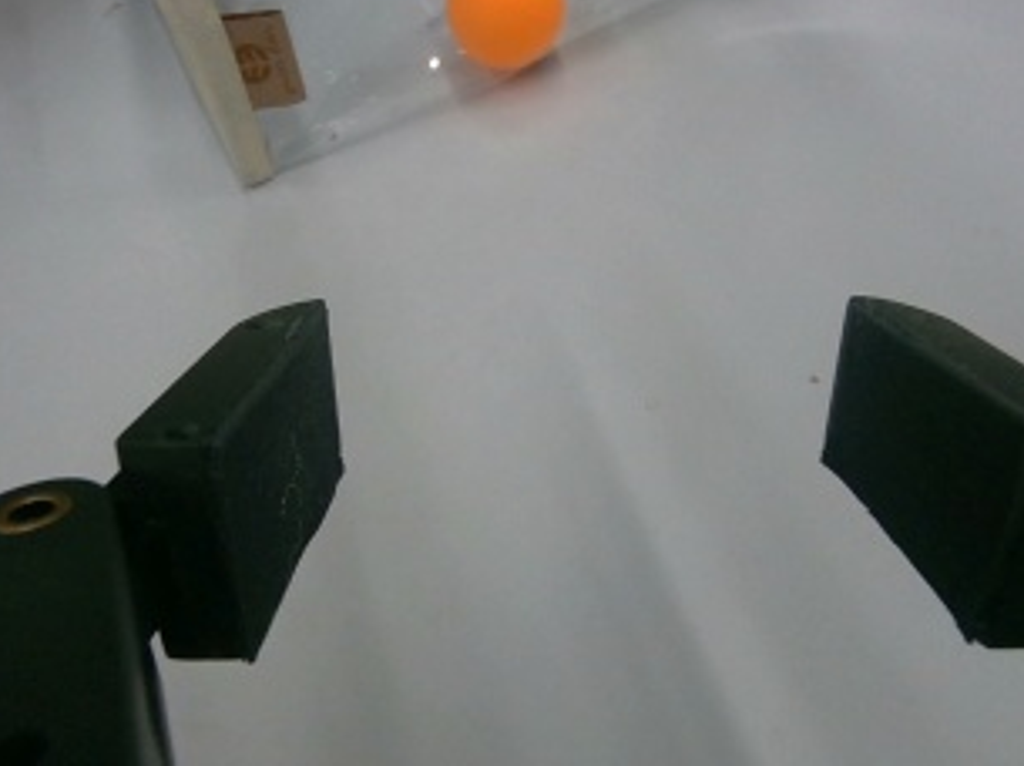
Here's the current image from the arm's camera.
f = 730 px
### Is the small label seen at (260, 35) narrow enough for gripper fingers that max out at 3 cm?
yes

### If the small label were picked up and set down at the orange ball, which way would it have moved across the image: left or right?
right

